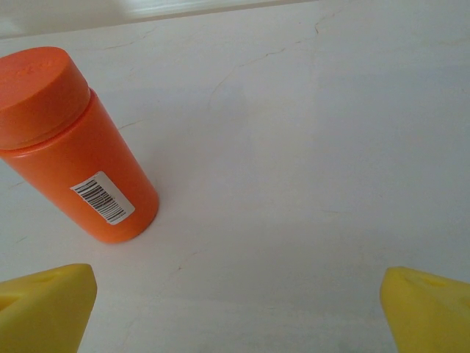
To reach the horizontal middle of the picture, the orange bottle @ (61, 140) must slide right.
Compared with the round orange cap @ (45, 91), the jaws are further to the right in the image.
